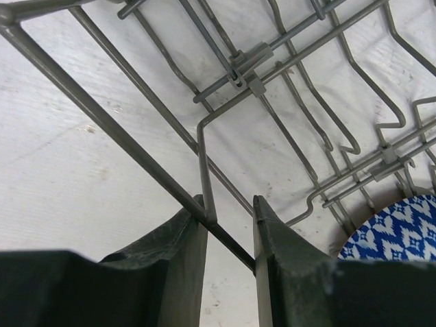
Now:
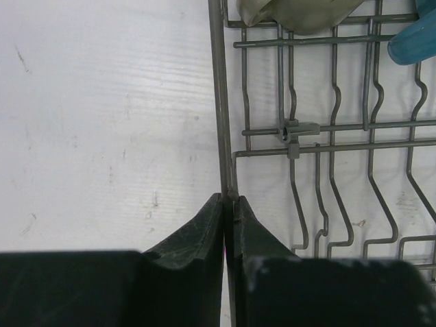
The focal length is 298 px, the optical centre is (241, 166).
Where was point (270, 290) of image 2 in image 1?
on the gripper
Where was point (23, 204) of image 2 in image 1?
out of view
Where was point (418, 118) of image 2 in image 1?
out of view
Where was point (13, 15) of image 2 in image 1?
out of view
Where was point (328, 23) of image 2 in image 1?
out of view
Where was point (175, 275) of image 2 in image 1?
on the gripper
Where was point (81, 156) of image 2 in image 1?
out of view
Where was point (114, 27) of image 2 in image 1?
out of view
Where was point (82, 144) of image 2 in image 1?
out of view
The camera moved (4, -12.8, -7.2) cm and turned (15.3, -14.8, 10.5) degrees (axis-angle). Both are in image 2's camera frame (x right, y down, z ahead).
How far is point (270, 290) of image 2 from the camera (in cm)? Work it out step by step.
Match in image 1: it moves with the camera, so can't triangulate
Depth ~ 3.1 cm
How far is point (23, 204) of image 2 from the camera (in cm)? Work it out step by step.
Match in image 1: out of view, so can't triangulate
Depth ~ 22.7 cm
